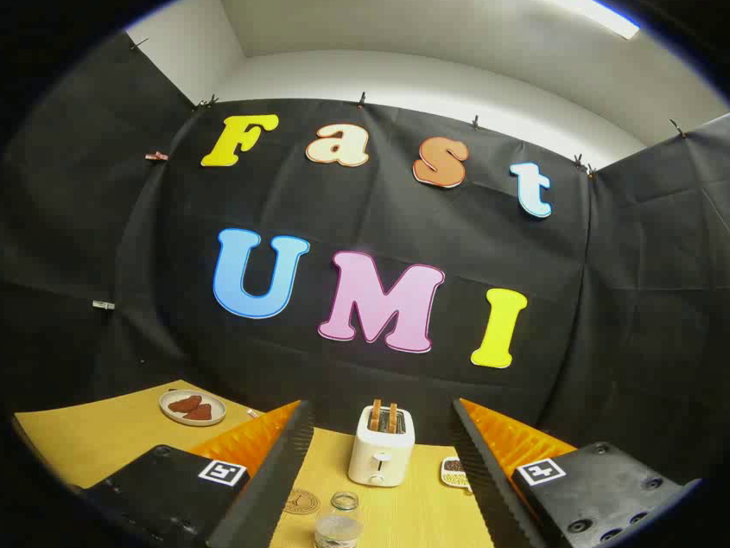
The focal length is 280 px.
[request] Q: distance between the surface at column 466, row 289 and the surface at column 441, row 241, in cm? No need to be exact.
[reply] 19 cm
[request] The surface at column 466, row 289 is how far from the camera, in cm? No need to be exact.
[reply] 83 cm
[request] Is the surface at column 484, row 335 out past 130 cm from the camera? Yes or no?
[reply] No
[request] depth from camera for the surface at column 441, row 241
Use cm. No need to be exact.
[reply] 86 cm
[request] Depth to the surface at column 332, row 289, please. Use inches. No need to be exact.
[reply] 33 in
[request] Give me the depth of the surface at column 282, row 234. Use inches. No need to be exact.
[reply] 34 in
